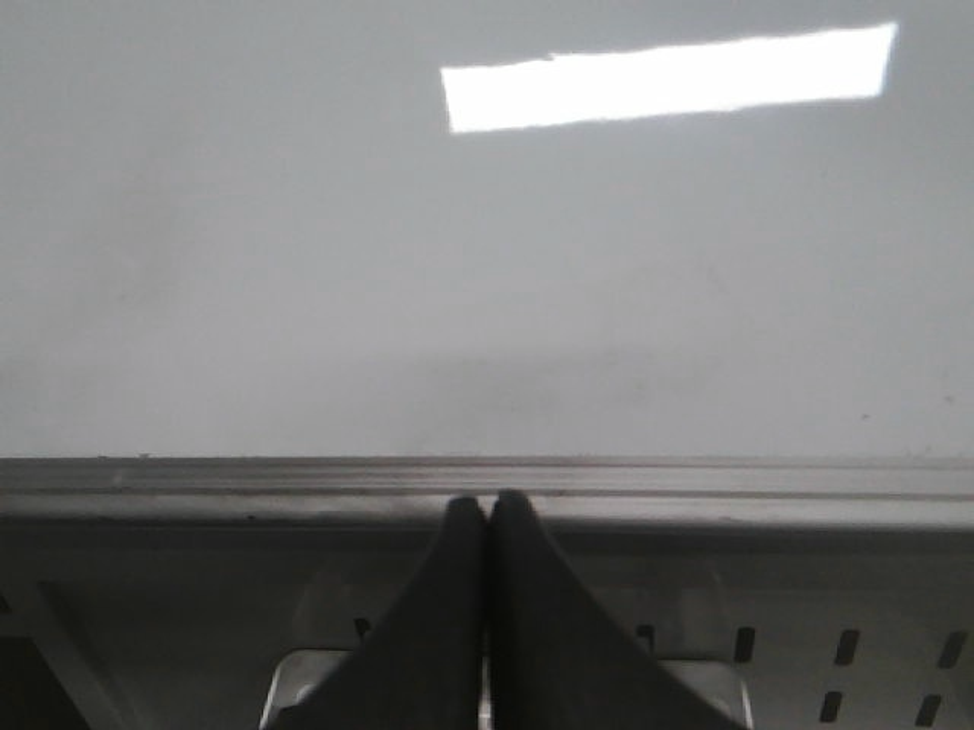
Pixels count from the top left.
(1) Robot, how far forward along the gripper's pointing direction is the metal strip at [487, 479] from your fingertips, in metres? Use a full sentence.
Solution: For the fingertips to be even with the metal strip at [487, 479], the arm must advance 0.084 metres.
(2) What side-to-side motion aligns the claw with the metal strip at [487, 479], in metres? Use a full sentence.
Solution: To line the gripper up with the metal strip at [487, 479], it needs to move 0.001 metres left.
